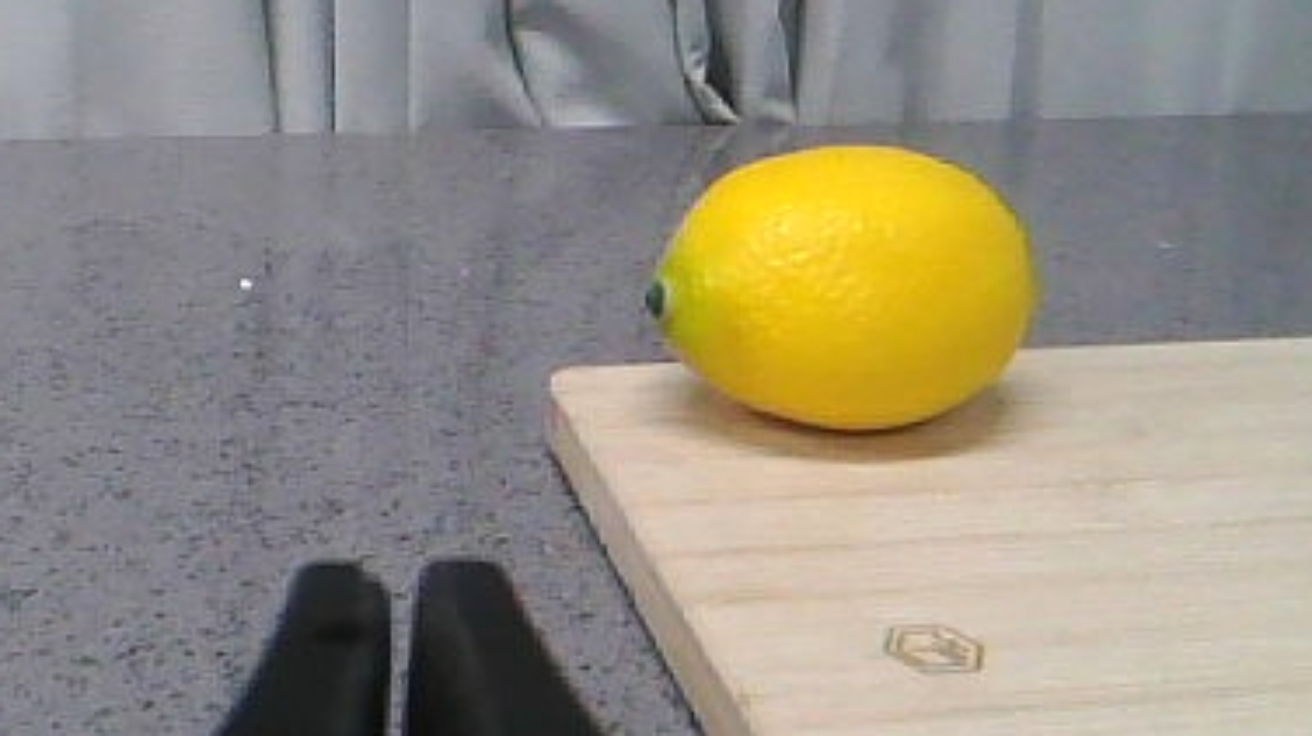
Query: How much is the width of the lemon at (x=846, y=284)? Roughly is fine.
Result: 8 cm wide.
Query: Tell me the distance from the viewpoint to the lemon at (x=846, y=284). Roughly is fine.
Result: The depth is 37 cm.
